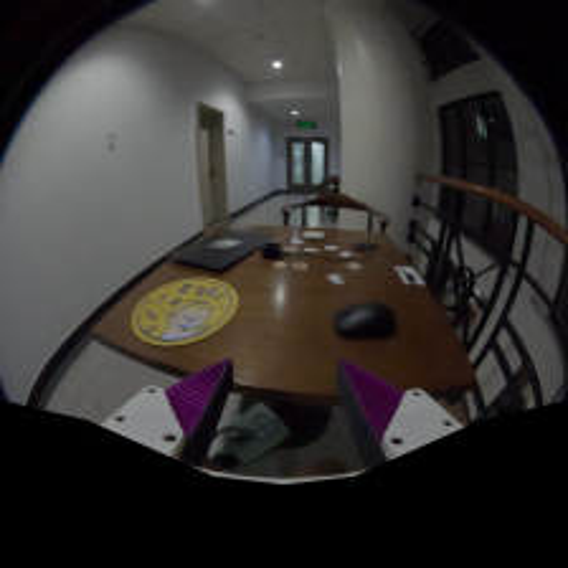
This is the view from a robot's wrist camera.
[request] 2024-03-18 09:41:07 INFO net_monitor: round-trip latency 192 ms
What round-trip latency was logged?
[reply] 192 ms
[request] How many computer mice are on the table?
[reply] There is one computer mouse on the table.
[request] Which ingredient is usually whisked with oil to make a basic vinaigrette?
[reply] Vinegar
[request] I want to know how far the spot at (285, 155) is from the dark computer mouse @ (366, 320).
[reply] 7335 mm.
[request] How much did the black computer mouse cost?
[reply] I can't tell the mouse's price from the photo.
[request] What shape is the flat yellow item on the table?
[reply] Round
